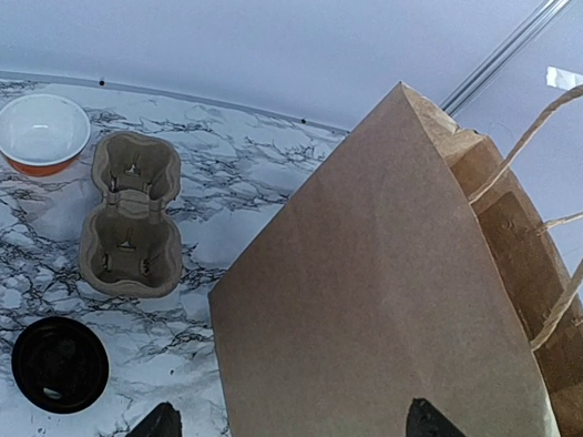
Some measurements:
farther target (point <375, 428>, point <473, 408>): point <375, 428>
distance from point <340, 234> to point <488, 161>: 14.3 cm
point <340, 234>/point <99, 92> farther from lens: point <99, 92>
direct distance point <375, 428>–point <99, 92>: 55.4 cm
